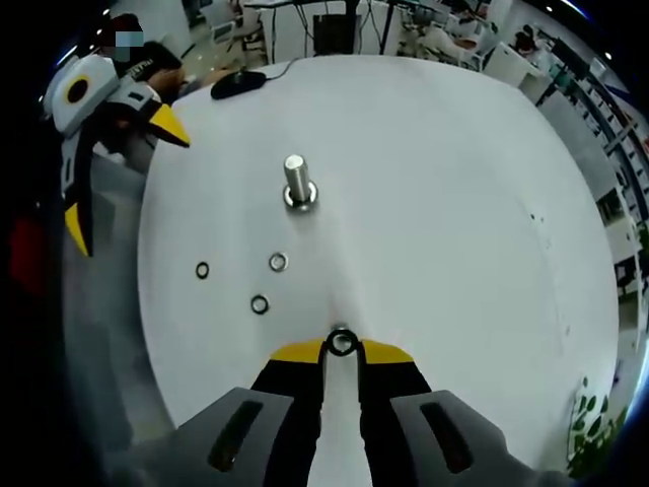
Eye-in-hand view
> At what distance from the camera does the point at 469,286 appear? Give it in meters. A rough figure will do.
0.20 meters
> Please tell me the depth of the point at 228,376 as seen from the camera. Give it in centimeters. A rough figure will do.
17 centimeters
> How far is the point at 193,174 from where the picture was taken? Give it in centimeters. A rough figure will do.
24 centimeters
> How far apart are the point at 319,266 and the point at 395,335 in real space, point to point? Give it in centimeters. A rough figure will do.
10 centimeters
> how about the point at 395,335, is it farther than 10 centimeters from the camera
yes
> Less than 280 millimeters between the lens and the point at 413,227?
yes
